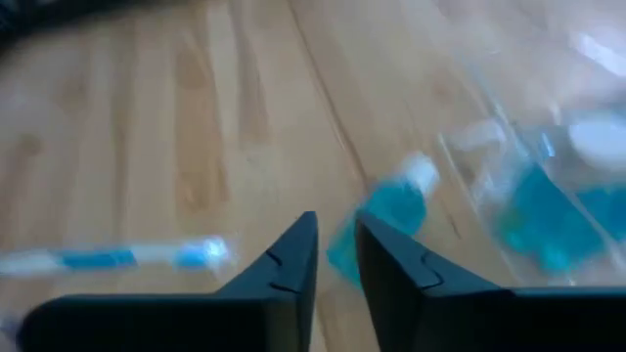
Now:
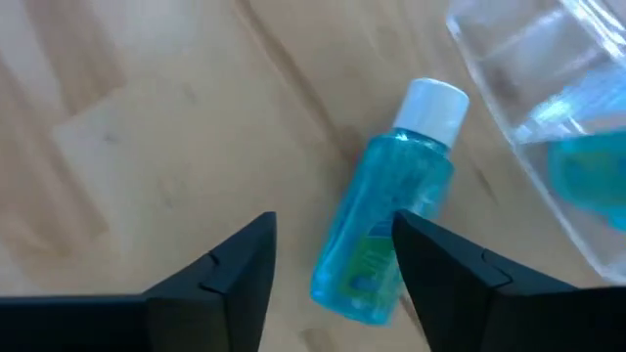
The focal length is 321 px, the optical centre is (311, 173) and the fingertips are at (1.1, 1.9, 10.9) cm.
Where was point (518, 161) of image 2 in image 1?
[476, 216]
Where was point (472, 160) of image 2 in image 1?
[446, 208]
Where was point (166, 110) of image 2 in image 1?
[283, 154]
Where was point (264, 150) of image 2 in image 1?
[324, 179]
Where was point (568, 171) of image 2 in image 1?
[504, 221]
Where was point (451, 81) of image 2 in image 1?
[437, 165]
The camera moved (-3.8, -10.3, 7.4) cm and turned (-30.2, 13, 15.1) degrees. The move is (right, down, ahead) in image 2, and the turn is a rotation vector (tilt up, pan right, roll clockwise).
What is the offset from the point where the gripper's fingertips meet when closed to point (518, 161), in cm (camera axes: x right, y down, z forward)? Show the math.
Same point in image 1: (476, 216)
Lens distortion: small
Corrected for the turn = (476, 216) rotated by (30.2, -13, -15.1) degrees = (386, 7)
Shift in y = 7 - 161 = -154 px
Pixels from centre = 7 - 173 = -166 px
Depth = (focal length · move down - pixels from centre · move ahead) / shift = (321 · (-10.3) - (-166) · 7.4) / (-154) = (-3306.3 - (-1228.4)) / (-154) = -2077.9 / (-154) = 13.5 cm
Right of the camera ≈ 8.9 cm
Down from the camera ≈ -0.5 cm
From the fingertips = (right, down, depth) - fingertips = (8.9, -0.5, 13.5) - (1.1, 1.9, 10.9) = (7.8, -2.4, 2.6) cm
Is that point where the fingertips would close? no
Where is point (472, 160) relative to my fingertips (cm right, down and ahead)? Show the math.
Same point in image 1: (446, 208)
Lens distortion: small
Corrected for the turn = (446, 208) rotated by (30.2, -13, -15.1) degrees = (357, 5)
Shift in y = 5 - 160 = -155 px
Pixels from centre = 5 - 173 = -168 px
Depth = (focal length · move down - pixels from centre · move ahead) / shift = (321 · (-10.3) - (-168) · 7.4) / (-155) = (-3306.3 - (-1243.2)) / (-155) = -2063.1 / (-155) = 13.3 cm
Right of the camera = (x - centre x) · depth / focal length = (472 - 311) · 13.3 / 321 = 6.7 cm
Down from the camera = (y - centre y) · depth / focal length = (160 - 173) · 13.3 / 321 = -0.5 cm
From the fingertips = (right, down, depth) - fingertips = (6.7, -0.5, 13.3) - (1.1, 1.9, 10.9) = (5.6, -2.4, 2.4) cm
Is that point where the fingertips would close? no
